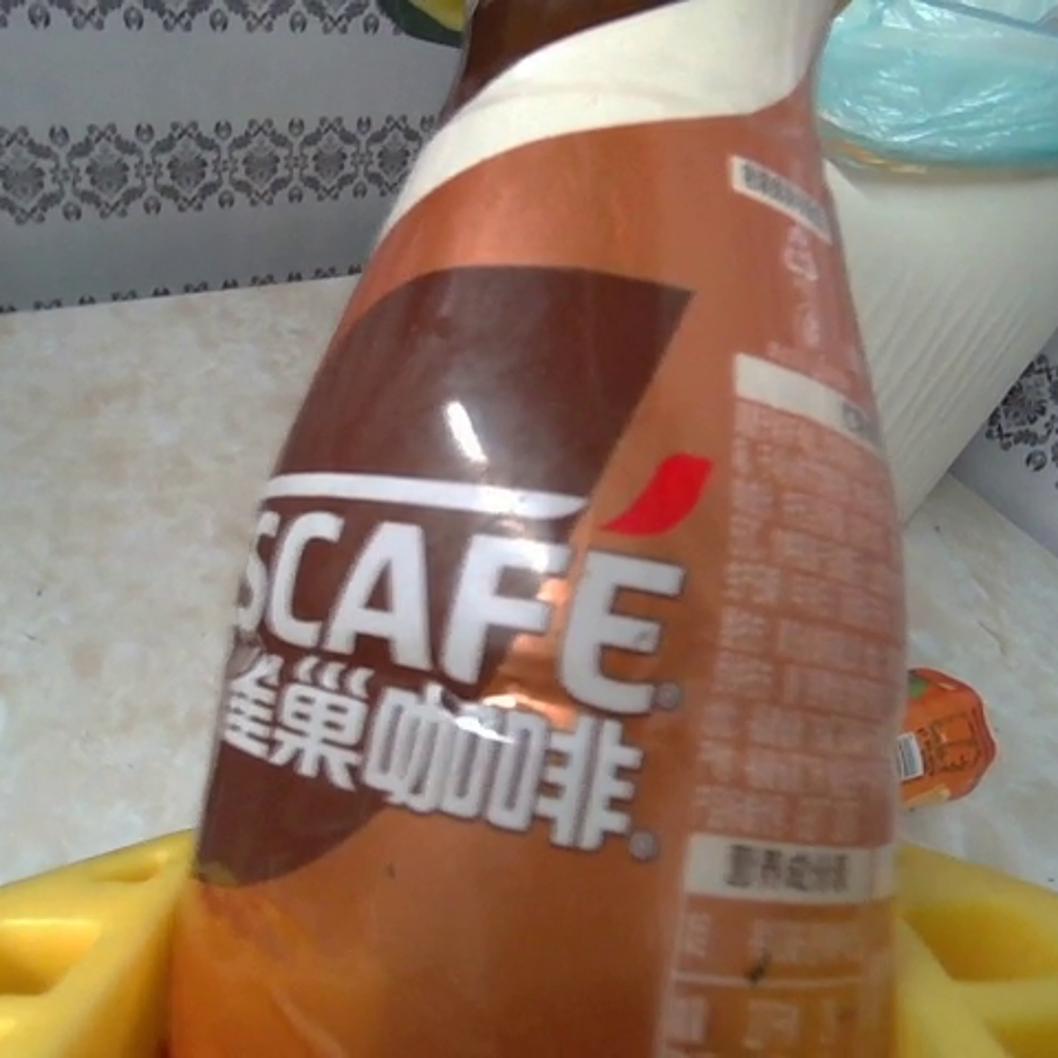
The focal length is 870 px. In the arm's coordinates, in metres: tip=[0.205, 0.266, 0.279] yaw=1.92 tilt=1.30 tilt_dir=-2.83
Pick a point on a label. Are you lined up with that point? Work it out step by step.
Label: at (523, 664)
Spot straight below the gripper: (484, 865)
Error right in the image ≈ -0.004 m
Error up in the image ≈ -0.008 m, after correcting for the viewing angle (in raw pixels, the point is above the landing spot)
Image right, in the arm's axes = (cos(yaw), sin(yaw)) = (cos(1.92), sin(1.92)) = (-0.342, 0.940)
Image up, in the arm's axes = (-sin(yaw), cos(yaw)) = (-0.940, -0.342)
Move = error right * image right + error up * image up = -0.004 * (-0.342, 0.940) + (-0.008) * (-0.940, -0.342) = (0.009, -0.001) m
Goal = tip + move = (0.205, 0.266) + (0.009, -0.001) = (0.214, 0.265) m
Distance to move = sqrt(0.009^2 + (-0.001)^2) = 0.009 m
Lined up (within 0.02 m)? 0.009 < 0.02, so yes
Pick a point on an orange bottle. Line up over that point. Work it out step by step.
Orange bottle: at (942, 741)
Spot straight below the gripper: (484, 865)
Error right in the image ≈ 0.241 m
Error up in the image ≈ 0.183 m
Image right, in the arm's axes = (cos(yaw), sin(yaw)) = (cos(1.92), sin(1.92)) = (-0.342, 0.940)
Image up, in the arm's axes = (-sin(yaw), cos(yaw)) = (-0.940, -0.342)
Move = error right * image right + error up * image up = 0.241 * (-0.342, 0.940) + 0.183 * (-0.940, -0.342) = (-0.254, 0.164) m
Goal = tip + move = (0.205, 0.266) + (-0.254, 0.164) = (-0.049, 0.430) m
Distance to move = sqrt((-0.254)^2 + 0.164^2) = 0.302 m
Already lined up (within 0.02 m)? 0.302 >= 0.02, so no
